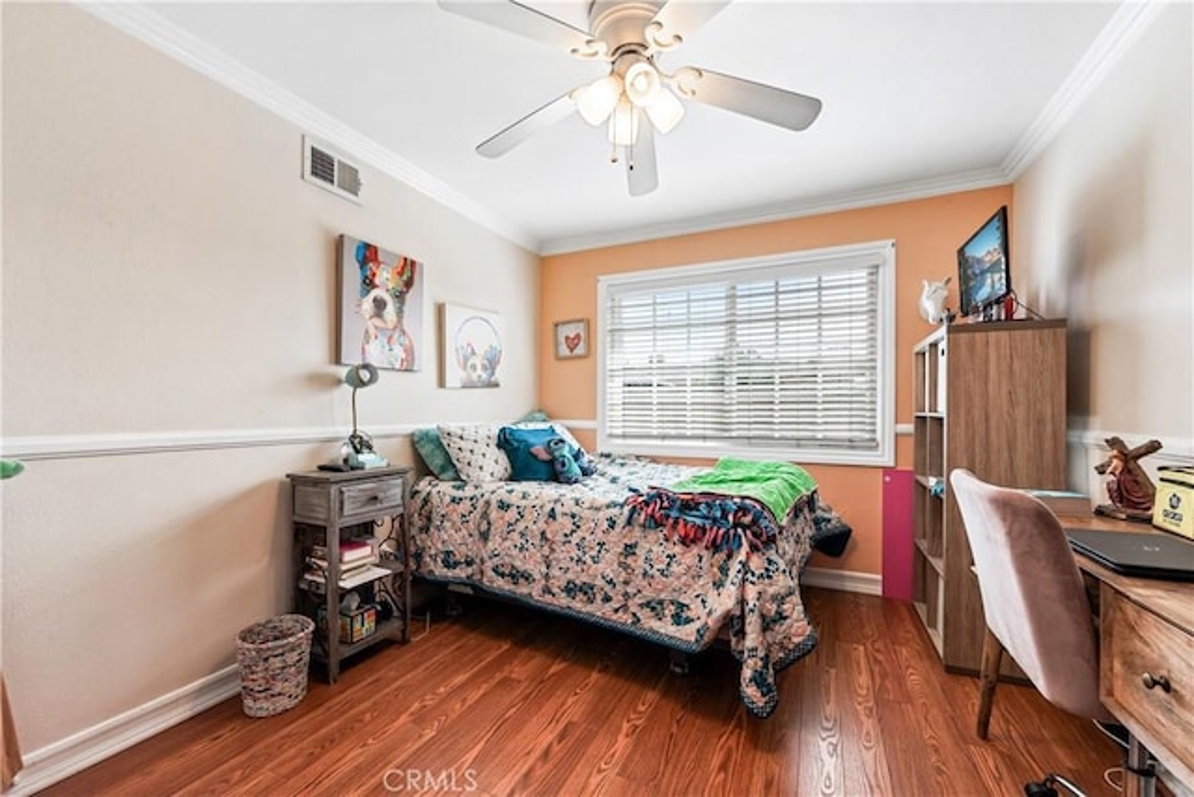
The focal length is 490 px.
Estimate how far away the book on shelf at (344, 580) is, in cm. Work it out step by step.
Opposite edges: (301, 582), (391, 574)
True size: about 39.0 cm
Size in pixels = sqrt((391 - 301)^2 + (582 - 574)^2) = 90 px
Depth = focal length * true size / size in pixels = 490 * 39.0 / 90 = 212.3 cm
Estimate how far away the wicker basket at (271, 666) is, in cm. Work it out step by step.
Opposite edges: (275, 616), (275, 715)
True size: about 36.2 cm
Size in pixels = 715 - 616 = 99 px
Depth = focal length * true size / size in pixels = 490 * 36.2 / 99 = 179.2 cm
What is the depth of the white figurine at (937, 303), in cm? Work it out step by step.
Opposite edges: (936, 280), (930, 325)
True size: about 24.5 cm
Size in pixels = sqrt((936 - 930)^2 + (325 - 280)^2) = 45 px
Depth = focal length * true size / size in pixels = 490 * 24.5 / 45 = 266.8 cm
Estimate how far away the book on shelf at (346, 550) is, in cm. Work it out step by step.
Opposite edges: (310, 555), (375, 551)
True size: about 28.4 cm
Size in pixels = sqrt((375 - 310)^2 + (555 - 551)^2) = 65 px
Depth = focal length * true size / size in pixels = 490 * 28.4 / 65 = 214.1 cm
